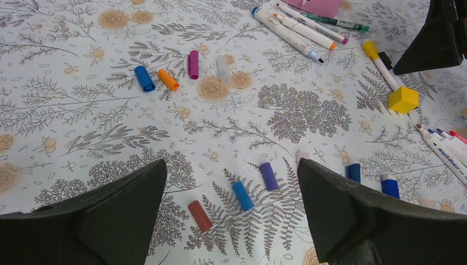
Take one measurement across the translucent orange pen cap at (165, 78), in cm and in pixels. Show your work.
Physical size: about 3.3 cm
Opposite edges: (158, 71), (177, 89)
Size in pixels = sqrt((177 - 158)^2 + (89 - 71)^2) = 26 px
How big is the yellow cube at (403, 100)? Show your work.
Physical size: about 3.4 cm
Opposite edges: (399, 112), (408, 88)
Size in pixels = sqrt((408 - 399)^2 + (112 - 88)^2) = 26 px
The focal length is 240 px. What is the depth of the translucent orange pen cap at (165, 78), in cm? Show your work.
Distance = focal length * physical size / size in pixels = 240 * 3.3 / 26 = 30.5 cm
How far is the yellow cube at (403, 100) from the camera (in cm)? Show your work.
Distance = focal length * physical size / size in pixels = 240 * 3.4 / 26 = 31.4 cm
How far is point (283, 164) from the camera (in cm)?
28.0
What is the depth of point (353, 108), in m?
0.333
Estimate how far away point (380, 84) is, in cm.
36.2
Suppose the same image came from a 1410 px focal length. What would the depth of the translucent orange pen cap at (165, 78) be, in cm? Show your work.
Distance = focal length * physical size / size in pixels = 1410 * 3.3 / 26 = 179.0 cm
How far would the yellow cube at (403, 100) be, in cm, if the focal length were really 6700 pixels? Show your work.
Distance = focal length * physical size / size in pixels = 6700 * 3.4 / 26 = 876.2 cm
